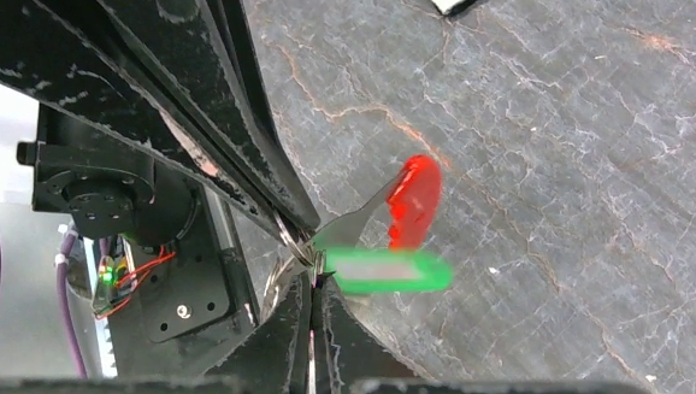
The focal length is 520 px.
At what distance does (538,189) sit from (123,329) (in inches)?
12.59

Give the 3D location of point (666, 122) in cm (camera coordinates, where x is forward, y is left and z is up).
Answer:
(35.6, -20.9, 4.9)

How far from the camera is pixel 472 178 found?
1.223 ft

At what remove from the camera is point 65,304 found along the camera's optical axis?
1.321 feet

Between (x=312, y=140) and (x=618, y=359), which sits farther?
(x=312, y=140)

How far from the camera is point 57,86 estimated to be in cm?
10.0

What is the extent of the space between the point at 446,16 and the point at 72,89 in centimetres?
37.5

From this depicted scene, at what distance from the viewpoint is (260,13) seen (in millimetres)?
481

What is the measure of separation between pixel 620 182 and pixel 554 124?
0.193ft

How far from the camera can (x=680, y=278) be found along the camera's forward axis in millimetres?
318

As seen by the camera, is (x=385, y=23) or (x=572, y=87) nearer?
(x=572, y=87)

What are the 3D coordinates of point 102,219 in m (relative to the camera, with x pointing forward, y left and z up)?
(0.315, 0.153, -0.014)

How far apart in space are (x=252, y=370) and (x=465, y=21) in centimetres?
39.8

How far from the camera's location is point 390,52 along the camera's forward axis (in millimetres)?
430

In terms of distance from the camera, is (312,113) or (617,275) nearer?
(617,275)

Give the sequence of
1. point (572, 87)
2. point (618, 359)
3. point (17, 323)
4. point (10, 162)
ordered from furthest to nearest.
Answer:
1. point (17, 323)
2. point (572, 87)
3. point (618, 359)
4. point (10, 162)

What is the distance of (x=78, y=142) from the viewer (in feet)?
0.932

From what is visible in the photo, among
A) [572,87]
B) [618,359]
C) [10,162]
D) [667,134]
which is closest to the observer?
[10,162]

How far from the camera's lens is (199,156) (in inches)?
4.94

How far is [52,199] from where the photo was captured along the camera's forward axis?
295mm

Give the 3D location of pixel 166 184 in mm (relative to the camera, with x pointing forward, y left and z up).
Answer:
(364, 129, 8)

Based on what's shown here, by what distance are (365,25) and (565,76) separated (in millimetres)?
164

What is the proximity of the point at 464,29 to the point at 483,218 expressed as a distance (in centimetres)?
15.9
